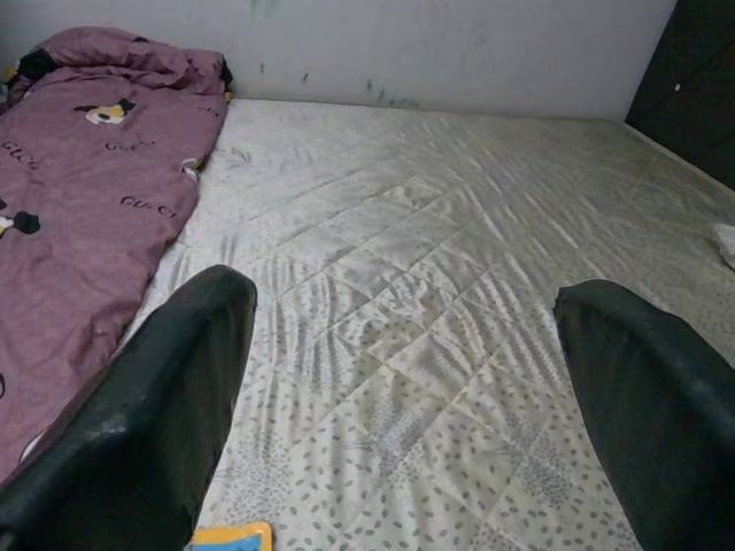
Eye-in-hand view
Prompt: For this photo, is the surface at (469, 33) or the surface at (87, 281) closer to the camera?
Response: the surface at (87, 281)

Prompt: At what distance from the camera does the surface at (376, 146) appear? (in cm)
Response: approximately 112.6 centimeters

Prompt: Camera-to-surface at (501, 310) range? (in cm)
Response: approximately 69.3 centimeters

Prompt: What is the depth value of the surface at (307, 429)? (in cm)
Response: approximately 50.0 centimeters

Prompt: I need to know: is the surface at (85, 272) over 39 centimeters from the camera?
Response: yes

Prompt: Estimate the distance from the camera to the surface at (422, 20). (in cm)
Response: approximately 126.4 centimeters

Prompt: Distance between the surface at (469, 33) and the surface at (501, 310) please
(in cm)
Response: approximately 94.8 centimeters

